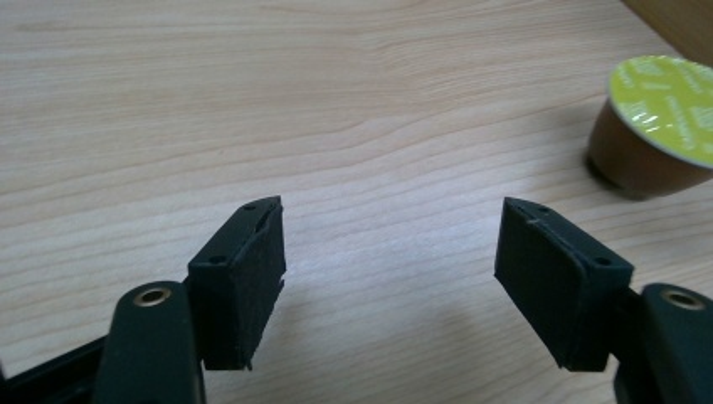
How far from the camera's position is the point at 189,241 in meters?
0.125

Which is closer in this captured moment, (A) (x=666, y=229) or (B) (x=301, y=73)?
(A) (x=666, y=229)

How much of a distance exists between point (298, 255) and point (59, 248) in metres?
0.080

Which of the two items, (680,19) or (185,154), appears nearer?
(185,154)

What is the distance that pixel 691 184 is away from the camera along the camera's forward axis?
0.122 m

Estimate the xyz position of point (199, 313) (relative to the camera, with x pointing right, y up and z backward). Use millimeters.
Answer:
(-29, -21, -68)

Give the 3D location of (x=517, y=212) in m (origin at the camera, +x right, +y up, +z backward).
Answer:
(0.038, -0.003, -0.087)

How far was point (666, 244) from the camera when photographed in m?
0.135

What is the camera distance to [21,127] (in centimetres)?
14.9

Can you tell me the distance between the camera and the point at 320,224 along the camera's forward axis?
0.432 feet

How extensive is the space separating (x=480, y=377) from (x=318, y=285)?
0.185ft

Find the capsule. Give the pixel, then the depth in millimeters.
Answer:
(661,118), 117 millimeters

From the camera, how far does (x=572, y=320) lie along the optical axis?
0.069 m

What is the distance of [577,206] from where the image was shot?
0.142 meters

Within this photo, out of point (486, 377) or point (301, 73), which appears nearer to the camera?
point (486, 377)

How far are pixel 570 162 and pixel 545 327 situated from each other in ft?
0.332

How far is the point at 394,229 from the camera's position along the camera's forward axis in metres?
0.132

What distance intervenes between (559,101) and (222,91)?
0.157m
